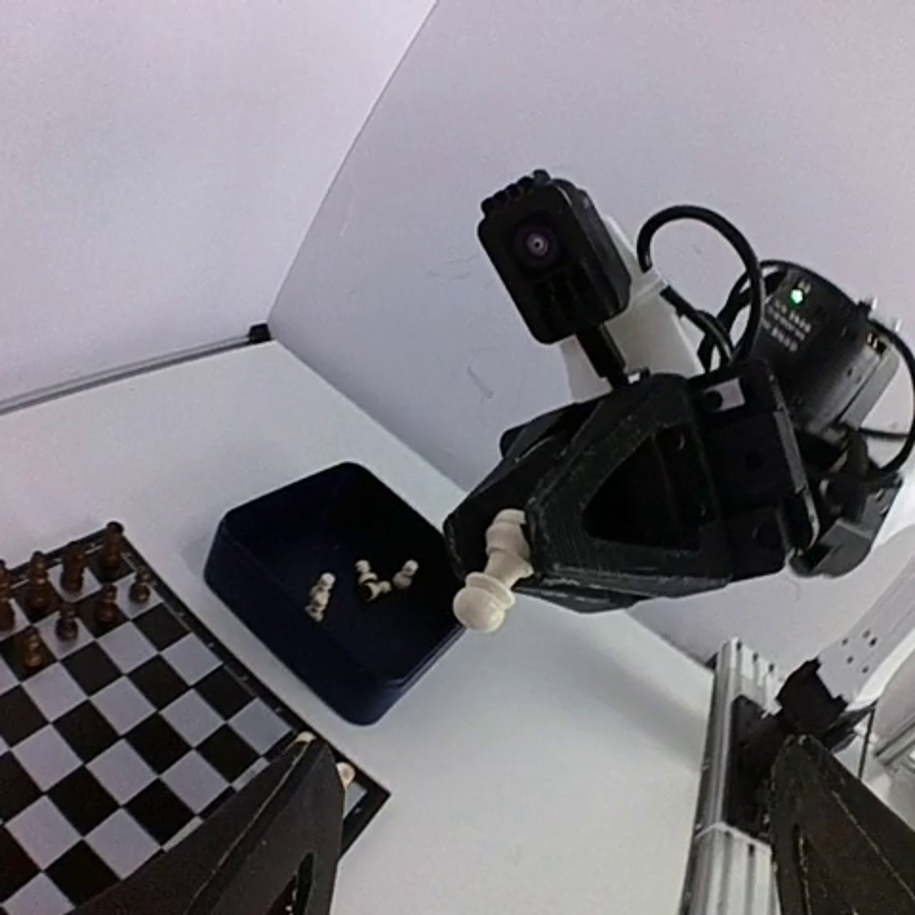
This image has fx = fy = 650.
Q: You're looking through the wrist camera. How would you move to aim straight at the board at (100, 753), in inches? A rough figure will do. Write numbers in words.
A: Left: ten inches, then down: seven inches
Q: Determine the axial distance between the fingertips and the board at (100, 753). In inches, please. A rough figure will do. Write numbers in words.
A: Five inches
